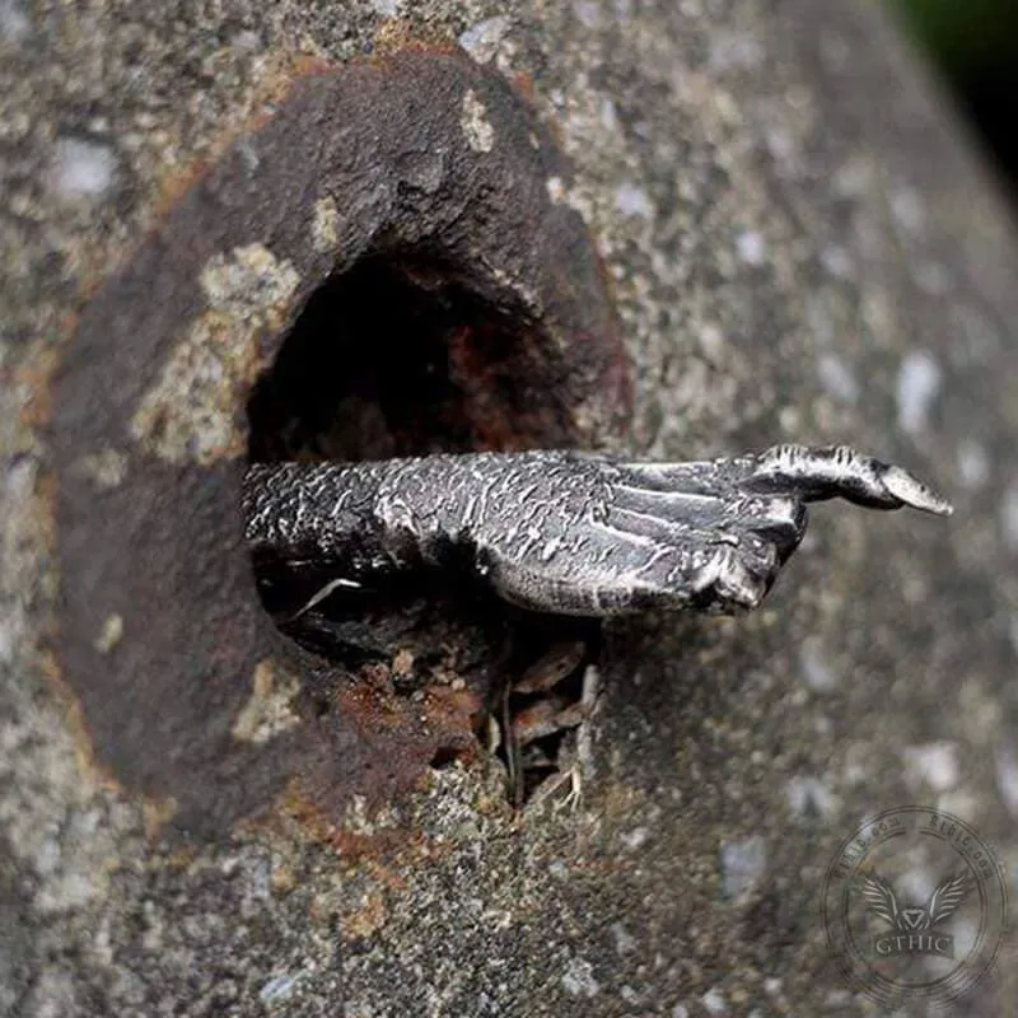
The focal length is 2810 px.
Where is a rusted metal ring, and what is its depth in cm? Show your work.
Position in the image: (205, 363)
Opposite edges: (97, 757), (472, 64)
Apparent size = sqrt((472 - 97)^2 + (757 - 64)^2) = 788 px
Real size ≈ 5.0 cm
Distance = focal length * real size / apparent size = 2810 * 5.0 / 788 = 17.8 cm
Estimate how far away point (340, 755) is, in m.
0.182
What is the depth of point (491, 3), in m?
0.195
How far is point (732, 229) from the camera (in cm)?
21.4
